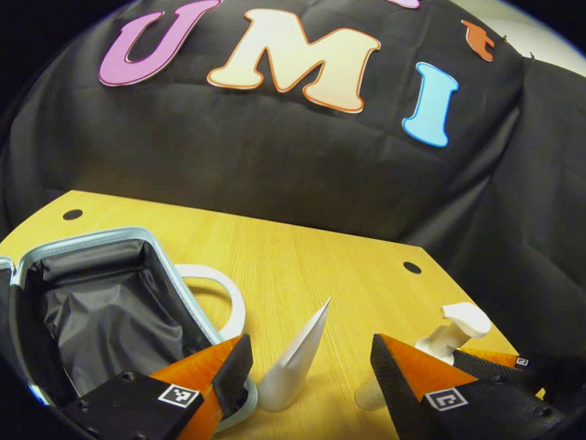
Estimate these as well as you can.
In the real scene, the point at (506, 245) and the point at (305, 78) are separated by 79.1 centimeters, point to point.
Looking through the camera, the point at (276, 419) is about 14.9 centimeters away.
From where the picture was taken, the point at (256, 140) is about 48.9 centimeters away.
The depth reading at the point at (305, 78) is 43.1 centimeters.
